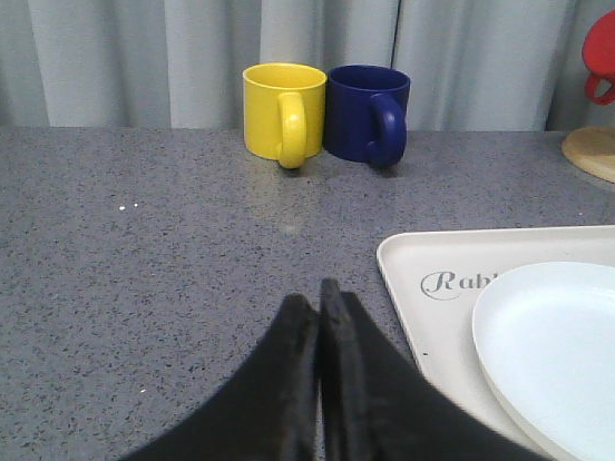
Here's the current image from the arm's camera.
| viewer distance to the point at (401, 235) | 44.0 cm |
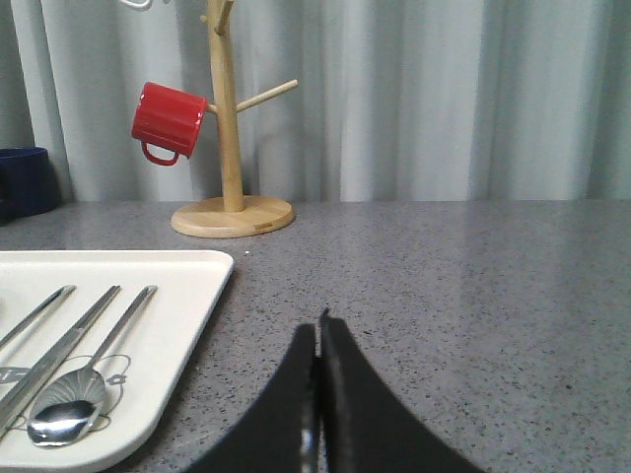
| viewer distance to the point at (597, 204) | 65.0 cm |
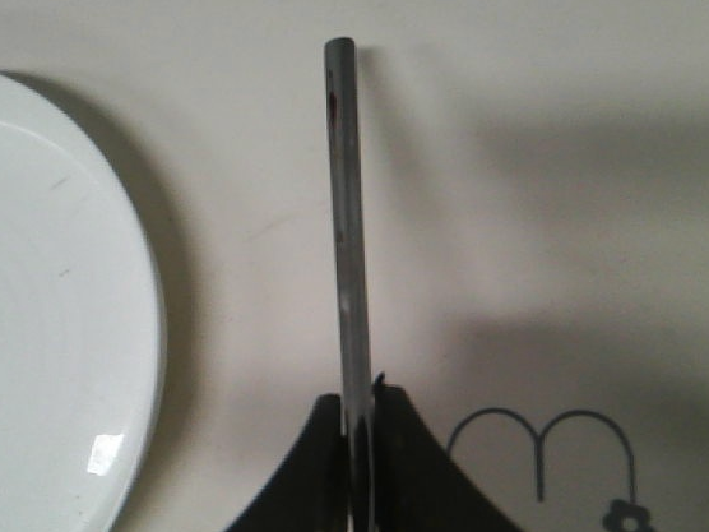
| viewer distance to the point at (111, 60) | 20.9 cm |
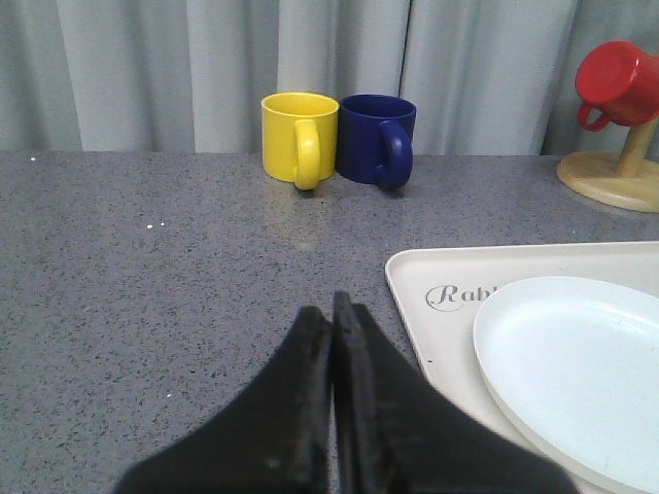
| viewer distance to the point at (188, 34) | 56.4 cm |
